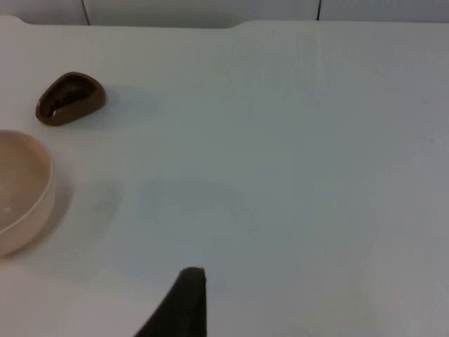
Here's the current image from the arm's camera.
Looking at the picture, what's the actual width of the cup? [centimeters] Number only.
6.1
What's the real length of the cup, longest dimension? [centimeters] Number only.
9.1
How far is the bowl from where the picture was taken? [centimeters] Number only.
49.6
